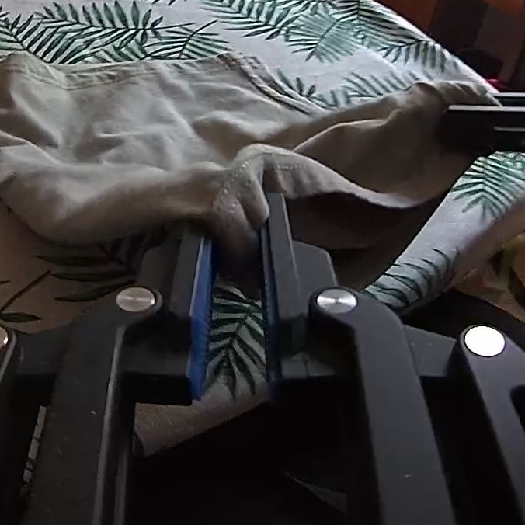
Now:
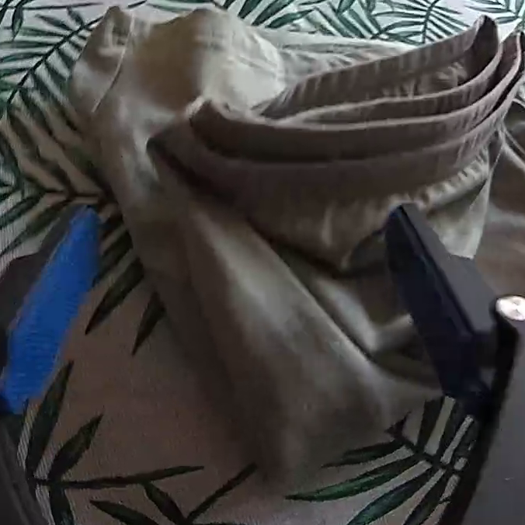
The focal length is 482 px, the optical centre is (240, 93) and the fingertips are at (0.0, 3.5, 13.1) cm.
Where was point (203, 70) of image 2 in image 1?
[12, 84]
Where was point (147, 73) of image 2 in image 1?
out of view
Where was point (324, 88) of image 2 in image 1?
[93, 91]
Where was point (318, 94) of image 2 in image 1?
[89, 95]
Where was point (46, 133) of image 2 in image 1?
out of view
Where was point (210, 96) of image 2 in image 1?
[15, 98]
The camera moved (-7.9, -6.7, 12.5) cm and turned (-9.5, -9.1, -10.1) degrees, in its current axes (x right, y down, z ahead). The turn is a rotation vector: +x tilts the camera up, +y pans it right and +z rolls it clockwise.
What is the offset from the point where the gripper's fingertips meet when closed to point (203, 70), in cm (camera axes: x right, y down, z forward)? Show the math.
Same point in image 1: (12, 84)
Lens distortion: too large to triangulate
Estimated depth ~ 16.9 cm
Right of the camera = (x - centre x) * depth / focal length = (203 - 240) * 16.9 / 482 = -1.3 cm
Down from the camera = (y - centre y) * depth / focal length = (70 - 93) * 16.9 / 482 = -0.8 cm
Offset = (right, down, depth) - fingertips = (-1.3, -0.8, 16.9) - (0.0, 3.5, 13.1) = (-1.3, -4.3, 3.8) cm
Would closing now pinch that exact spot? no
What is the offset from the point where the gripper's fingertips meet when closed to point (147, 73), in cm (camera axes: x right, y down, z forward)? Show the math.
Same point in image 1: out of view, so can't triangulate
Estimated depth ~ 17.2 cm
Right of the camera = (x - centre x) * depth / focal length = (147 - 240) * 17.2 / 482 = -3.3 cm
Down from the camera = (y - centre y) * depth / focal length = (73 - 93) * 17.2 / 482 = -0.7 cm
Offset = (right, down, depth) - fingertips = (-3.3, -0.7, 17.2) - (0.0, 3.5, 13.1) = (-3.3, -4.2, 4.1) cm
Would closing now pinch that exact spot? no
